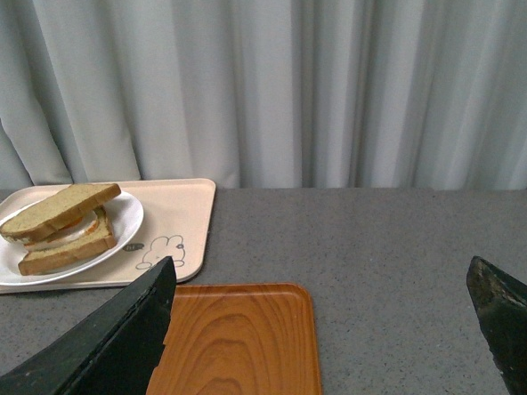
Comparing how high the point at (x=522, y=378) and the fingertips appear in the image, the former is lower.
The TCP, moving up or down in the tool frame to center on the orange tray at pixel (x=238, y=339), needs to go 0.28 metres down.
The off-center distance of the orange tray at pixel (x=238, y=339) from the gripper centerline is 0.06 metres to the left.
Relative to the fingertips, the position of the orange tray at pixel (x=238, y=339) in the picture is lower.
